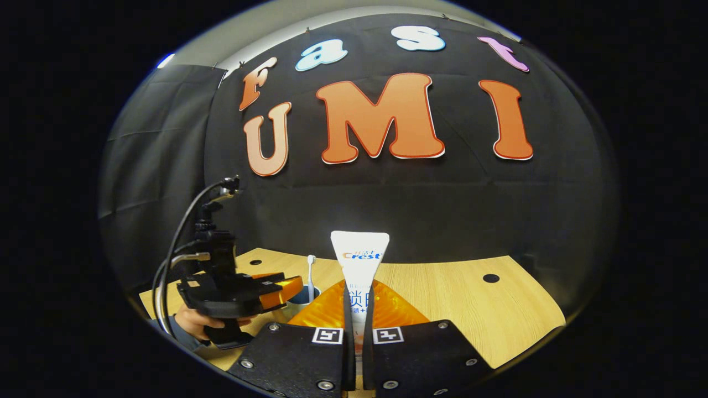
How far into the scene is the surface at [376, 81], counting from the camera? Roughly is fine.

Along the camera's viewing axis, the surface at [376, 81] is 0.42 m out.

How far into the scene is the surface at [401, 299], counting from the camera? Roughly is fine.

Along the camera's viewing axis, the surface at [401, 299] is 0.10 m out.

How far into the scene is the surface at [295, 199], counting from the camera? Roughly is fine.

Along the camera's viewing axis, the surface at [295, 199] is 0.62 m out.

How far into the scene is the surface at [377, 295], counting from the camera? Roughly is fine.

Along the camera's viewing axis, the surface at [377, 295] is 0.11 m out.

